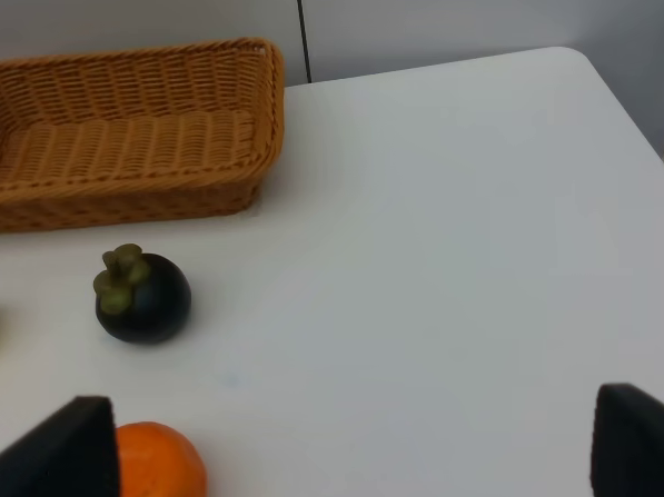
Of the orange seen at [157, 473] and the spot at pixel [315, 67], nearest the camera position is the orange seen at [157, 473].
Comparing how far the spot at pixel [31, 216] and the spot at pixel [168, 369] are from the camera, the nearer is the spot at pixel [168, 369].
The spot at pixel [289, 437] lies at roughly 16.5 inches from the camera.
